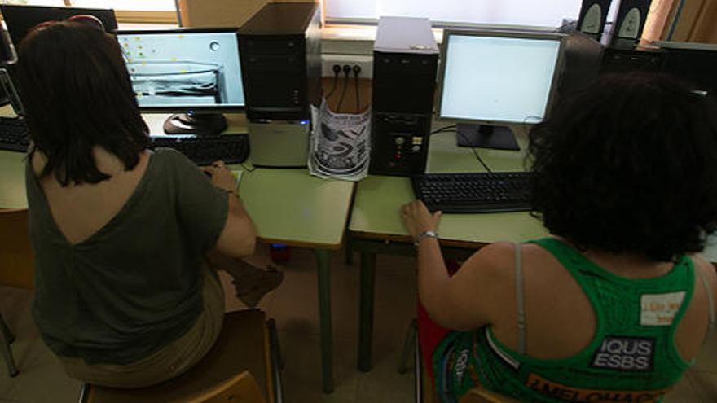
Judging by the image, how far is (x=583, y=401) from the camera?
77cm

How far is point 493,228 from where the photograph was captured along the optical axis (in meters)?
1.23

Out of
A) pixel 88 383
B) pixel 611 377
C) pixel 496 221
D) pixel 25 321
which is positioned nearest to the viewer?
pixel 611 377

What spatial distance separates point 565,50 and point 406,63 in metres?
0.58

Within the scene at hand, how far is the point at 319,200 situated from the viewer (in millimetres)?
1300

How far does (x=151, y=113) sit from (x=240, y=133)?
331 mm

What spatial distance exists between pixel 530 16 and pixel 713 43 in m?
0.70

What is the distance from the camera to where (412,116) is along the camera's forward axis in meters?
1.32

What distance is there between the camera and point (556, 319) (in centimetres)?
69

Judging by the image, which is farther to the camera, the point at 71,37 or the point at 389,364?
the point at 389,364

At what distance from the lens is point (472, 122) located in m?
1.59

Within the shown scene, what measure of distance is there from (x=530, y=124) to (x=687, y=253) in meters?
0.91

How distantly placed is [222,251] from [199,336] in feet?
0.75

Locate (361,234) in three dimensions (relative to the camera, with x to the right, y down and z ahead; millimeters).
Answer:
(8, 90, 1230)

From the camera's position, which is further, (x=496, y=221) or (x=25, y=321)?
(x=25, y=321)

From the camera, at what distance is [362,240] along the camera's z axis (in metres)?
1.26

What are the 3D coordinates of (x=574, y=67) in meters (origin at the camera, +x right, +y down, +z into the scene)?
(0.72, -0.45, 1.52)

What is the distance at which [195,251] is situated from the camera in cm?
101

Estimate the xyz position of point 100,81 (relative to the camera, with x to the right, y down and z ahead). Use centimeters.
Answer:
(-47, -22, 82)

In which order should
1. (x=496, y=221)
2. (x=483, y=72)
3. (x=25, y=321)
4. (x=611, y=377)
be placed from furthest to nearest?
(x=25, y=321) > (x=483, y=72) > (x=496, y=221) > (x=611, y=377)

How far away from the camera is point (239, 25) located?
1.94m

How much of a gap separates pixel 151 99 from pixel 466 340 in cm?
135

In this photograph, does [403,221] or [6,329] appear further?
[6,329]
